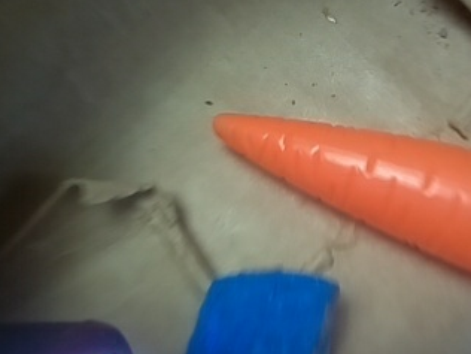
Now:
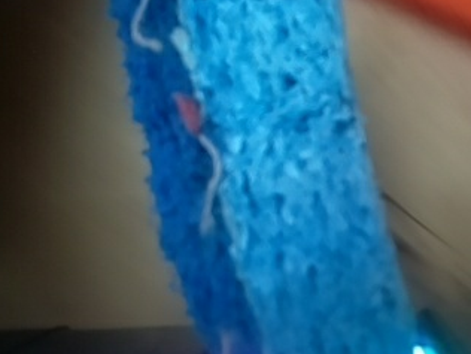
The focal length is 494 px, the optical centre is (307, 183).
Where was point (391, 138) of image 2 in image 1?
hidden
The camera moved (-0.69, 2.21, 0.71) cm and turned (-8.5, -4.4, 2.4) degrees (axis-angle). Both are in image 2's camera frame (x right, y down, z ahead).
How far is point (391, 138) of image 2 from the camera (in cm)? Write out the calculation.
Same point in image 1: hidden, so can't triangulate
Depth ~ 12.2 cm
